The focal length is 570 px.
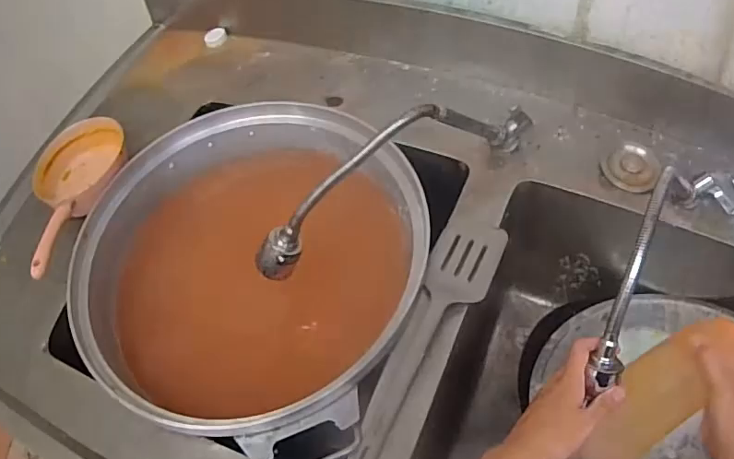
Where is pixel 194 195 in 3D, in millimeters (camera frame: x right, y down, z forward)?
(-261, -57, 826)

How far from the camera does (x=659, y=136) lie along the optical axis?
73.4 centimetres

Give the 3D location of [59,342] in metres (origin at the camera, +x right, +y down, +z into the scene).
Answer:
(-0.415, 0.126, 0.661)

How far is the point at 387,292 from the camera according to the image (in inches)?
33.24

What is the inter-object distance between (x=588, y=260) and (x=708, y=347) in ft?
1.254

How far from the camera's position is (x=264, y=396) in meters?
0.813

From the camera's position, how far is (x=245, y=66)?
90.6 centimetres

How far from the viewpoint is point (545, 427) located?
17.29 inches

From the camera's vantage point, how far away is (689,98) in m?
0.761

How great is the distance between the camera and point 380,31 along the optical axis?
34.34 inches

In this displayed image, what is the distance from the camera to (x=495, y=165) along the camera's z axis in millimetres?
746

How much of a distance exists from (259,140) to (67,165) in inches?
12.75

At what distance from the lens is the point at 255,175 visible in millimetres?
841

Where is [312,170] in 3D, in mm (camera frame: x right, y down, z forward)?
(-84, -89, 850)

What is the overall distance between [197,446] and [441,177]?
1.452 feet
